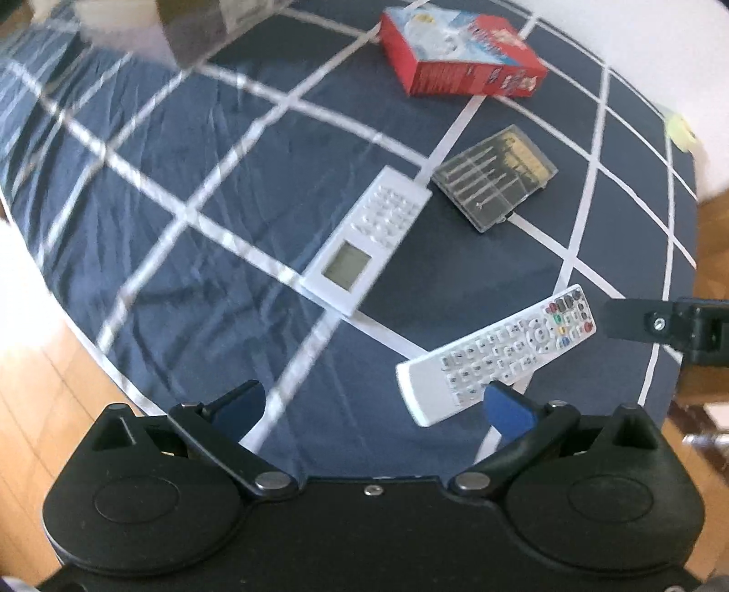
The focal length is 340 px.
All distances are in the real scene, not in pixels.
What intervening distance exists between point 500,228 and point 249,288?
0.208 metres

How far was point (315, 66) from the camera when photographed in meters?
0.283

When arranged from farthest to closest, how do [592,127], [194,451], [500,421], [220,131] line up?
1. [592,127]
2. [220,131]
3. [500,421]
4. [194,451]

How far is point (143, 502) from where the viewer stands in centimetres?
4.3

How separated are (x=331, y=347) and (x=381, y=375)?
0.131 feet

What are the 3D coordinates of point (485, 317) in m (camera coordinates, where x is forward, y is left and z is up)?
(0.251, -0.087, -0.013)

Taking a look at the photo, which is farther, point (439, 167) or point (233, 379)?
point (439, 167)

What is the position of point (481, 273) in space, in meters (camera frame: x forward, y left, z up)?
(0.257, -0.086, 0.022)

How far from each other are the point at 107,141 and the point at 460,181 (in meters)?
0.359

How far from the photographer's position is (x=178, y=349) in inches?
8.52

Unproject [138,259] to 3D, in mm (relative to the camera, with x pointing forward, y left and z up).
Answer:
(223, 190, 33)

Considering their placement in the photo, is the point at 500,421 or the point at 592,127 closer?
the point at 500,421

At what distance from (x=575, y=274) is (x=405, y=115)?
0.216 metres

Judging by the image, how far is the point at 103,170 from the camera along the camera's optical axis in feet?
0.763

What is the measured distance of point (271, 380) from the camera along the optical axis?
0.224 meters

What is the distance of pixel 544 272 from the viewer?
265 millimetres

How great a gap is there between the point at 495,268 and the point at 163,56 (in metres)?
0.427

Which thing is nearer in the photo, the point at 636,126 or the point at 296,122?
the point at 296,122

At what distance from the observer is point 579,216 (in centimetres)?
28.2

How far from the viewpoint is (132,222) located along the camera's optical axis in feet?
0.752

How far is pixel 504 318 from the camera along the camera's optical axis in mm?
253

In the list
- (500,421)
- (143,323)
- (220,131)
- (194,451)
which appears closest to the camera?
(194,451)

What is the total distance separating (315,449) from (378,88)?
32.4cm
